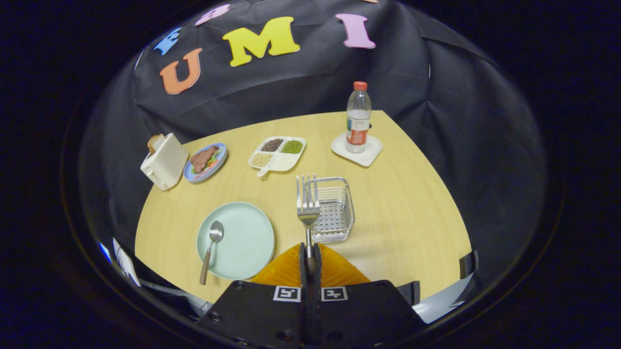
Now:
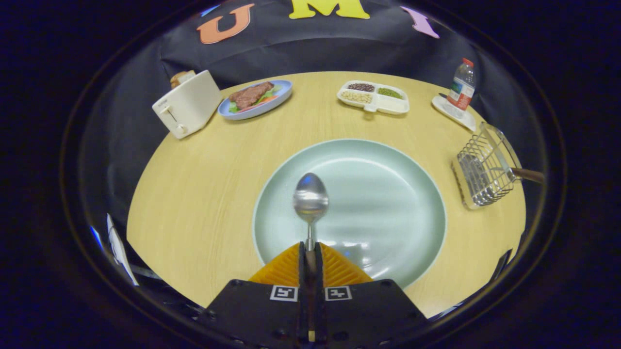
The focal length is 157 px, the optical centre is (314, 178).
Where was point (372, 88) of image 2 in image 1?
[279, 144]
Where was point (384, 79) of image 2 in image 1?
[305, 123]
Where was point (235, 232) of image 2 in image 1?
[195, 247]
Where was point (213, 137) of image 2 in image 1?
[184, 193]
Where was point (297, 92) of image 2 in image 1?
[232, 154]
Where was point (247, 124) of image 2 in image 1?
[200, 185]
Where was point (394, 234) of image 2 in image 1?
[252, 253]
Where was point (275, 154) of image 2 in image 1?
[211, 208]
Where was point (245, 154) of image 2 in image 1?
[199, 208]
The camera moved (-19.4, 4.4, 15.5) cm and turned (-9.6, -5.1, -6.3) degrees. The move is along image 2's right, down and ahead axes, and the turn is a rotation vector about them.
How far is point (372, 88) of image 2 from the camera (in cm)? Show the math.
Match in image 1: (279, 144)
Lens distortion: too large to triangulate
Estimated depth ≈ 31.1 cm
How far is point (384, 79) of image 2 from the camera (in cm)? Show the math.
Match in image 1: (305, 123)
Lens distortion: too large to triangulate
Estimated depth ≈ 39.2 cm
